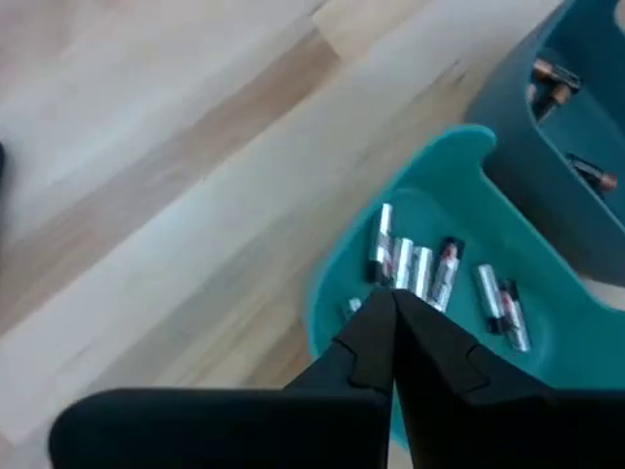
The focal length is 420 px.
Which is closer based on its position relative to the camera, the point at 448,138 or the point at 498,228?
the point at 448,138

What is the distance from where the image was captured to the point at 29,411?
216 mm

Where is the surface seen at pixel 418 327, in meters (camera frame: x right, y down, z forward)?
(0.020, 0.018, 0.078)

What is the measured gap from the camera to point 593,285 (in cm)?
31.5

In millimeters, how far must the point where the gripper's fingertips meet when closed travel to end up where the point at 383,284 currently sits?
153

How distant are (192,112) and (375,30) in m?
0.132

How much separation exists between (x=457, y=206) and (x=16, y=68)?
9.89 inches

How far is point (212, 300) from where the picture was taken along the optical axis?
0.791 ft

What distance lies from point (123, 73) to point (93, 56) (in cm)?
1.6

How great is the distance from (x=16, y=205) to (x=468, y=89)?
0.282 metres

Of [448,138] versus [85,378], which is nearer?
[448,138]

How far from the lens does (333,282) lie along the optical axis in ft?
0.834

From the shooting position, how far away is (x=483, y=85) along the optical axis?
0.297 meters

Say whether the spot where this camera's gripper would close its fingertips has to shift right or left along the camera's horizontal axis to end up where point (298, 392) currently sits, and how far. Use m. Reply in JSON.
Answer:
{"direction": "left", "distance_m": 0.022}

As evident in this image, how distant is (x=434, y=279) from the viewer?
267 millimetres

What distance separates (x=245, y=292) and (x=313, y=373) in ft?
0.612

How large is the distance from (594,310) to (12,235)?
0.334 m

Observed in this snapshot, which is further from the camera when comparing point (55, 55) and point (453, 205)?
point (453, 205)

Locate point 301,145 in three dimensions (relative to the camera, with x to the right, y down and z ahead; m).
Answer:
(-0.006, -0.054, 0.260)

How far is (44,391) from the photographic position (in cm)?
21.8

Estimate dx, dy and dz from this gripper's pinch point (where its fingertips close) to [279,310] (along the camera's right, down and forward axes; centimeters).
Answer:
(-3.9, 2.5, 14.2)

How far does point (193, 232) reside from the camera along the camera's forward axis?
0.789 ft

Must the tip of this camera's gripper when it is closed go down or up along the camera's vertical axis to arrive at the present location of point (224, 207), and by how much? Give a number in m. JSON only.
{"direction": "up", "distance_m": 0.035}

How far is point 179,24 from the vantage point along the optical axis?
0.245m

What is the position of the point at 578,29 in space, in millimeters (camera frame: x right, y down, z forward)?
(192, -148, 285)

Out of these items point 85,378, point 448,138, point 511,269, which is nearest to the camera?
point 448,138

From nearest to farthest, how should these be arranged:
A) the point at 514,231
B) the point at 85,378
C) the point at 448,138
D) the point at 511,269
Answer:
the point at 448,138 < the point at 85,378 < the point at 514,231 < the point at 511,269
